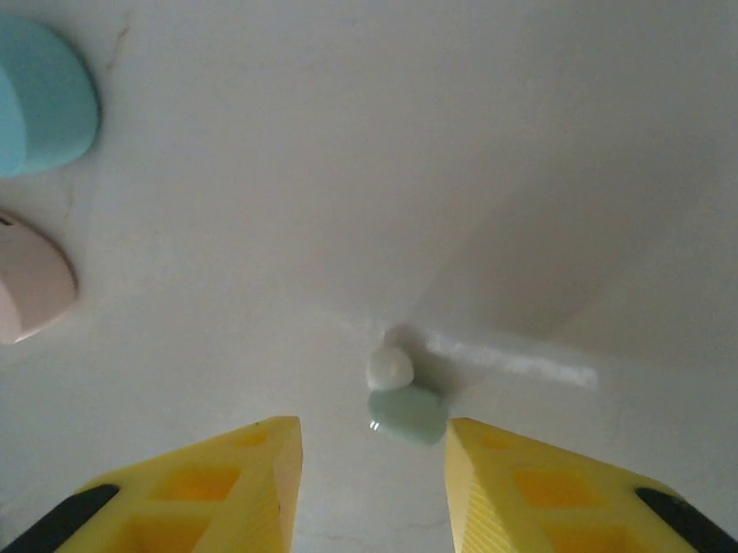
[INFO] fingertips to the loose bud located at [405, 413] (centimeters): 2.4
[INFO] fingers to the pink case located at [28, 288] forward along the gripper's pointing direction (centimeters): 6.4
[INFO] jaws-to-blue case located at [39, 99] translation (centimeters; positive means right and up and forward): (-8.3, 6.2, 4.9)
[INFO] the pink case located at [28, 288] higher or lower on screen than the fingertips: higher
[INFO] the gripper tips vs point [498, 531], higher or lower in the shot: higher
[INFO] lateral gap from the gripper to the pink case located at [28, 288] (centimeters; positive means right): -11.7
